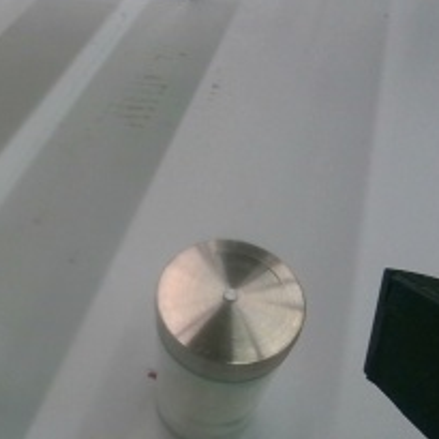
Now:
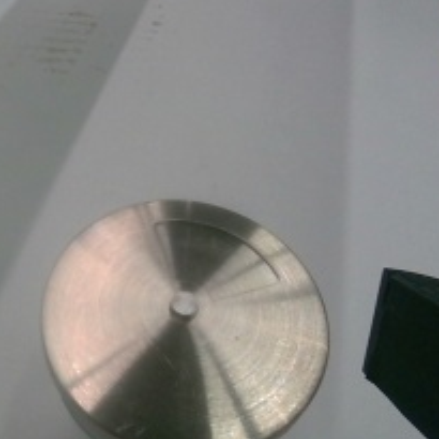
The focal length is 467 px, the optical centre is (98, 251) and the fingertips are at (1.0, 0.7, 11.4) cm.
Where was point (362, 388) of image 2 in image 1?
[364, 387]
